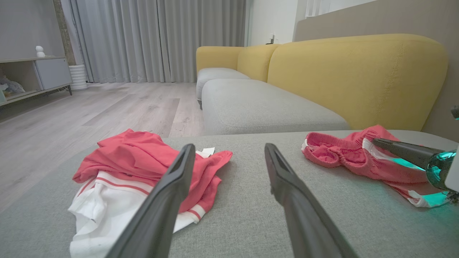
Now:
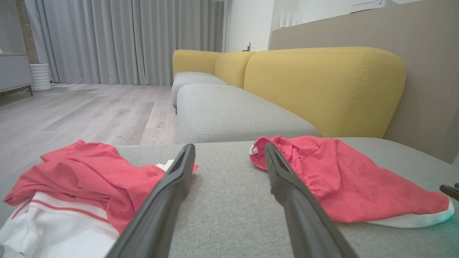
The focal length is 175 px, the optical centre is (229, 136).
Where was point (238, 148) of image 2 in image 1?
[268, 139]
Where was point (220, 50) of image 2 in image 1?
[242, 44]
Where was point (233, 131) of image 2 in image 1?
[260, 123]
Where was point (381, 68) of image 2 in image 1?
[420, 56]
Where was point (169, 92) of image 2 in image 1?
[194, 88]
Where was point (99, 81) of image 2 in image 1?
[128, 80]
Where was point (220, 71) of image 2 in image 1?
[243, 66]
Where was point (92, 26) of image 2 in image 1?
[121, 28]
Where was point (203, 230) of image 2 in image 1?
[242, 209]
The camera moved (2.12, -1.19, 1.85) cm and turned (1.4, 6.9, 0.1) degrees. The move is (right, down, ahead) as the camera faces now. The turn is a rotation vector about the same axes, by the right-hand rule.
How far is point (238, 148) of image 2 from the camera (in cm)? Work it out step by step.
Same point in image 1: (268, 139)
Lens distortion: small
With the camera's turn undone = (268, 139) rotated by (-1.4, -6.9, -0.1) degrees = (246, 143)
Parallax in x = 246 - 238 = 8 px, too small to triangulate
Depth by eye ≈ 41.7 cm
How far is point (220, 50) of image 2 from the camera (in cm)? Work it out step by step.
Same point in image 1: (242, 44)
Lens distortion: small
With the camera's turn undone = (242, 44) rotated by (-1.4, -6.9, -0.1) degrees = (221, 50)
Parallax in x = 221 - 220 = 1 px, too small to triangulate
Depth by eye ≈ 350.2 cm
